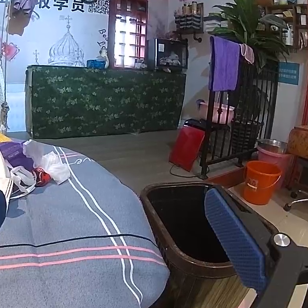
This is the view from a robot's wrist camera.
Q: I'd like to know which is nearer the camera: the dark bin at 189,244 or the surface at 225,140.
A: dark bin at 189,244
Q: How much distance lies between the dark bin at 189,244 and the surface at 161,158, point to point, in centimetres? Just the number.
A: 149.4
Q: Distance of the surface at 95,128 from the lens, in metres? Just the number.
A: 2.537
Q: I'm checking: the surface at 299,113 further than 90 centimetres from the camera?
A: Yep.
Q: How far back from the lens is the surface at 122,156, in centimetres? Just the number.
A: 207.5
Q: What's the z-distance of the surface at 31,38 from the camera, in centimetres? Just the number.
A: 224.8
